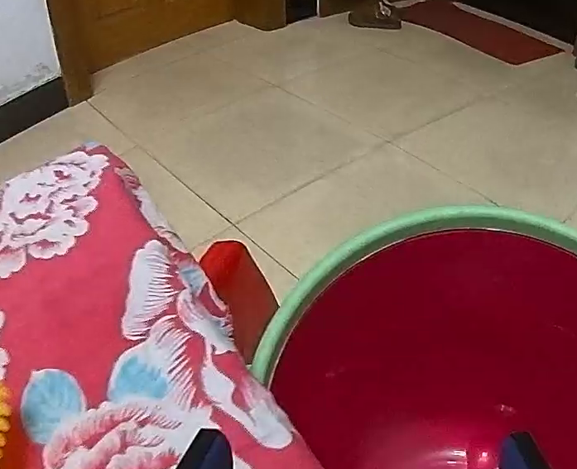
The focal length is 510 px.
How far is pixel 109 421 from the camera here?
0.19 meters

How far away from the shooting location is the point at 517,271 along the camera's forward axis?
0.29 m

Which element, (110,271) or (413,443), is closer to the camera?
(110,271)

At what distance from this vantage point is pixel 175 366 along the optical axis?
0.21 meters

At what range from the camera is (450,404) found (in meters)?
0.40

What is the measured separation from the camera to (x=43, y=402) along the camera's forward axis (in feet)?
0.64

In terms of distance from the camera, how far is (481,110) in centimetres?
149.6

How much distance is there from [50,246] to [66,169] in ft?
0.27

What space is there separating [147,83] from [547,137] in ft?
4.47

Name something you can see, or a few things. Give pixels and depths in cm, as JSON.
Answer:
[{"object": "red floral cloth", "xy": [88, 290], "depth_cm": 24.3}]

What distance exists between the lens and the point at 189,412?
18.9cm

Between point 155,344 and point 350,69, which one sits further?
point 350,69

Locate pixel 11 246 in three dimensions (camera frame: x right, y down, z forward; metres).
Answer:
(-0.169, 0.001, 0.277)

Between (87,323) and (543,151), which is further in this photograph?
(543,151)

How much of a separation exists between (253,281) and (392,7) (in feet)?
6.87

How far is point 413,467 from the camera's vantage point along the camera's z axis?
0.40 meters

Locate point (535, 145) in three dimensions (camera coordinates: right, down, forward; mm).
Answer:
(700, -279, 1342)

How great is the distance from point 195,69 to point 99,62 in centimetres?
43.5
